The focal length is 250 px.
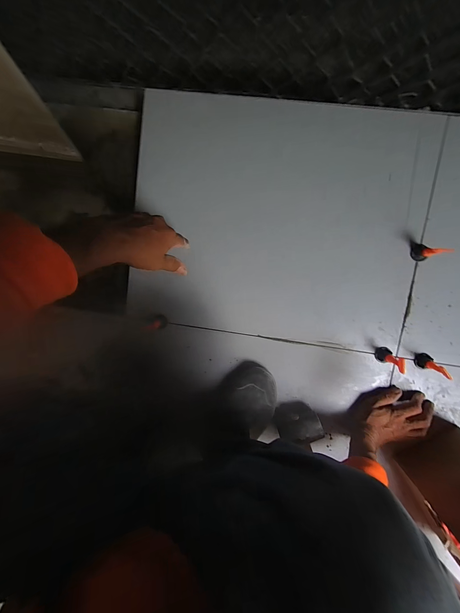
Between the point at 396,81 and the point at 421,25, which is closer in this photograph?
the point at 421,25

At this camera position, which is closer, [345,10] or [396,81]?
[345,10]

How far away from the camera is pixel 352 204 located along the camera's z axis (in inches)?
19.36

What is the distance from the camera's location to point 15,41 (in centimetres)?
49.7

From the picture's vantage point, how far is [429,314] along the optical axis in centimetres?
51.3

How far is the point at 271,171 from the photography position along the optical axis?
512 mm

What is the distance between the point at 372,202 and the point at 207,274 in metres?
0.370

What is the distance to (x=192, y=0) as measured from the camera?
408 mm

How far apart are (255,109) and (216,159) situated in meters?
0.117

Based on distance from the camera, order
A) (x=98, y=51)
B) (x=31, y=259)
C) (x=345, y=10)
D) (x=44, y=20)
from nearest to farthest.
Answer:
(x=31, y=259), (x=345, y=10), (x=44, y=20), (x=98, y=51)

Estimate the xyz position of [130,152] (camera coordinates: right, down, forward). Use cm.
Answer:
(-23.3, -36.1, 58.0)

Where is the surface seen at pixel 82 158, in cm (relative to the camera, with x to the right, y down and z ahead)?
(-34.6, -34.7, 58.1)

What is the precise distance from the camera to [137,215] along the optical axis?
338mm

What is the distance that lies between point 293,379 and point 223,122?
559 millimetres

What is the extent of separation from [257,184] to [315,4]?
0.874ft

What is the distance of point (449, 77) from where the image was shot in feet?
1.567

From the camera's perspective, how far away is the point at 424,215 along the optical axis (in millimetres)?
490

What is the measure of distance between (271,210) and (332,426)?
49.7 centimetres

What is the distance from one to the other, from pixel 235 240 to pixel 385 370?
1.407 ft

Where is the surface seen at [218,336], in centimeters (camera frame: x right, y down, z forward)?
(-2.6, 6.9, 56.8)

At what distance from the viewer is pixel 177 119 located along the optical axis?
49.8 cm

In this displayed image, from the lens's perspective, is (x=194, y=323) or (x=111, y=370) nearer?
(x=111, y=370)

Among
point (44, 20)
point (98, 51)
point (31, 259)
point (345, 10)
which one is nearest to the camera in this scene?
point (31, 259)
